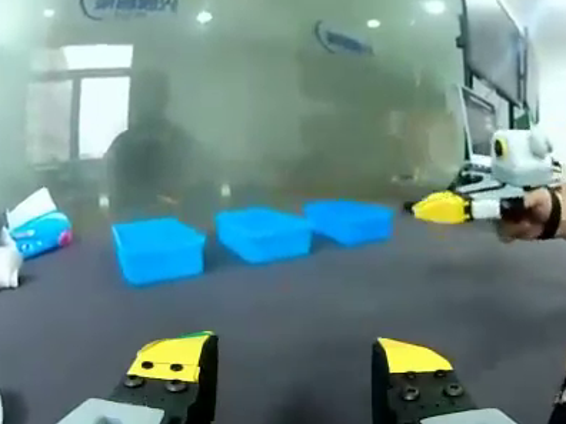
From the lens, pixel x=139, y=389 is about 7 centimeters away.
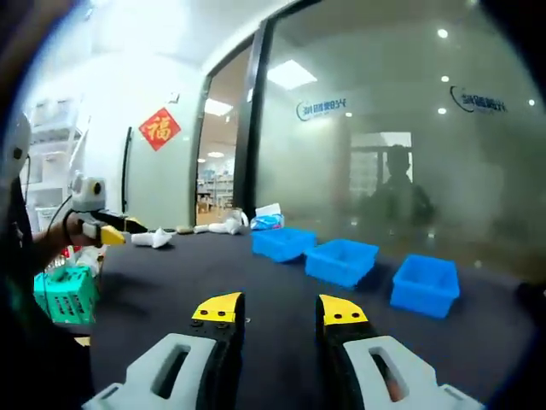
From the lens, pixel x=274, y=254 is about 43 centimeters away.
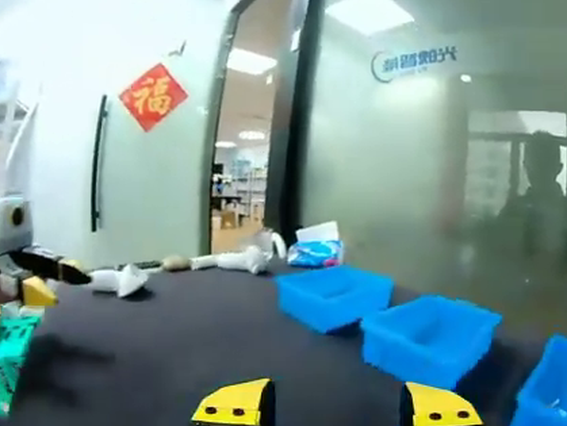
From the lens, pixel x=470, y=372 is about 24 centimeters away.
